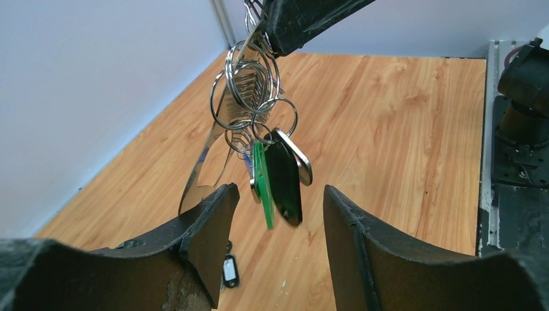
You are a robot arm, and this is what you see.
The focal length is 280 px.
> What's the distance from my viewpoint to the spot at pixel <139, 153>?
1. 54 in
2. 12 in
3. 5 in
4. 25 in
4
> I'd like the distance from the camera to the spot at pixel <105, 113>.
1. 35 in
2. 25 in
2
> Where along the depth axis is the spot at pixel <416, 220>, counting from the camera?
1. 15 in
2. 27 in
1
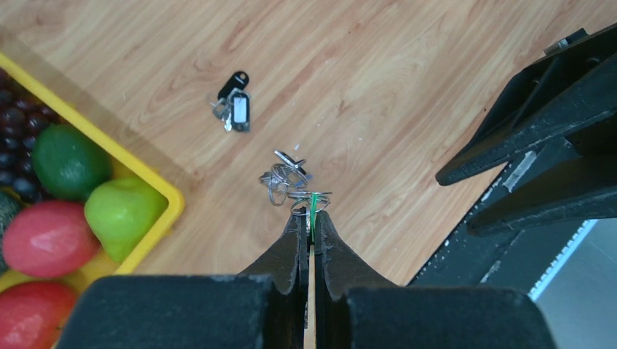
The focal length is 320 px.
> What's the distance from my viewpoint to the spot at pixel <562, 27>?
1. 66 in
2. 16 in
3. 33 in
2
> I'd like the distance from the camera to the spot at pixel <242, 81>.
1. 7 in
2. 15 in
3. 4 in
2
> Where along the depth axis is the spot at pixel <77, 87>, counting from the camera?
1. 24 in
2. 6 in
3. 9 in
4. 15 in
4
